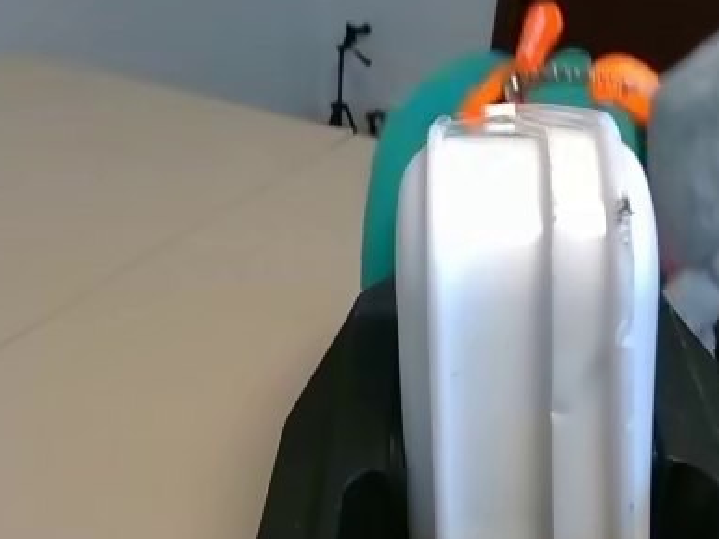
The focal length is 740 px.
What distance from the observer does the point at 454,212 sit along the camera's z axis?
2.89 inches

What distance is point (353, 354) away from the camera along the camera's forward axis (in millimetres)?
94

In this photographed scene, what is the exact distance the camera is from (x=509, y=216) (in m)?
0.073

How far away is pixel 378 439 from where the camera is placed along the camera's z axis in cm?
7.9

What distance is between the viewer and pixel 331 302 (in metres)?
0.582

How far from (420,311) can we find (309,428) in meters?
0.020

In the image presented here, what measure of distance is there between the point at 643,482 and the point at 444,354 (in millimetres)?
24

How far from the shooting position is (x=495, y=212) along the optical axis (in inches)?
2.87

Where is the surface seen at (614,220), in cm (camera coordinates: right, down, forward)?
(2.5, -0.5, 7.1)

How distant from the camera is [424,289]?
7.5cm

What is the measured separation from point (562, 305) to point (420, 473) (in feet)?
0.076

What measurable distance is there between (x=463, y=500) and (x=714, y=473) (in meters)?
0.025

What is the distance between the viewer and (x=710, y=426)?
0.074 meters

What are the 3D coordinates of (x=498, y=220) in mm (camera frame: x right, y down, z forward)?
(14, -5, 73)

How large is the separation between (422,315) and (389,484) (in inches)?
0.71

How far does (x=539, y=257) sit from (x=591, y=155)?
0.51 inches

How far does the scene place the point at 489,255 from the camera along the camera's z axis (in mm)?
72

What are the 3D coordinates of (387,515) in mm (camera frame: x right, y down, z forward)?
(3, 26, 79)
